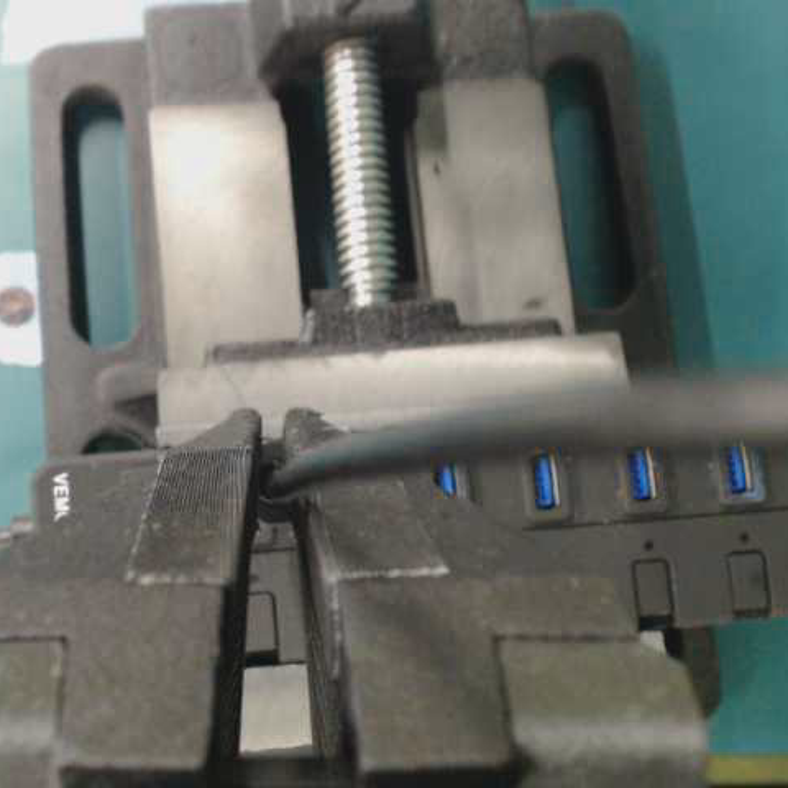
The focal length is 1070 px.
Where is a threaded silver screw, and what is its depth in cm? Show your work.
Location: (361, 196)
Endpoints: (349, 40), (370, 304)
Size in pixels = sqrt((370 - 349)^2 + (304 - 40)^2) = 265 px
True size: about 6.2 cm
Depth = focal length * true size / size in pixels = 1070 * 6.2 / 265 = 25.0 cm
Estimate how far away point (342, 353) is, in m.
0.226
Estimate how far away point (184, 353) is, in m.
0.249
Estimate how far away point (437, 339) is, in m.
0.230
